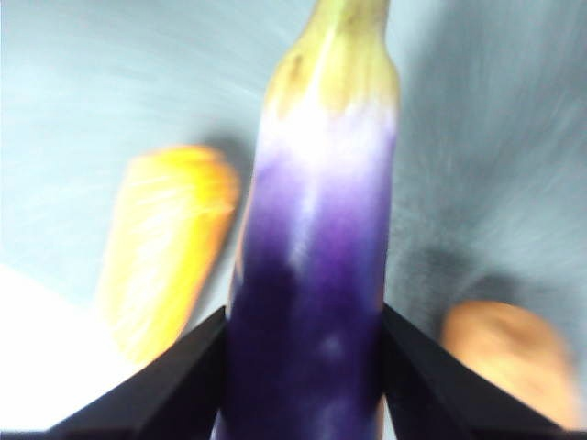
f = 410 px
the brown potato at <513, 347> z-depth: 163 millimeters
